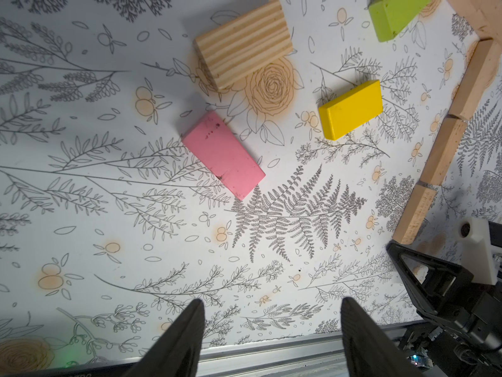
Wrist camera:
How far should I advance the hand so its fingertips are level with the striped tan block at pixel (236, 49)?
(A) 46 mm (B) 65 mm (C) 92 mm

C

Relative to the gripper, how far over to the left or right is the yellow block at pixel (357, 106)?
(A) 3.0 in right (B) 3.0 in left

A

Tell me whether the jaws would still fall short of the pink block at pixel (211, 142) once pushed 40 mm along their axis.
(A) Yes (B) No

A

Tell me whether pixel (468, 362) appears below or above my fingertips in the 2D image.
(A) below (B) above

A

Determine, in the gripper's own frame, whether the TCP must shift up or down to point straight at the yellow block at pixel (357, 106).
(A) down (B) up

B

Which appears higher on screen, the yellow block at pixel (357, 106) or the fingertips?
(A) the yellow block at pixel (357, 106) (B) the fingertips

A

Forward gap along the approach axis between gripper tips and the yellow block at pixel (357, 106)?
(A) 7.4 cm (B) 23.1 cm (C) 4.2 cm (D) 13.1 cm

D

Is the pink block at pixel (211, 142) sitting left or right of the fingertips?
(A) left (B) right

A

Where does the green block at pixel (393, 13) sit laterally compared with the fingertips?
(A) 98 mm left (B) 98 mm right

B

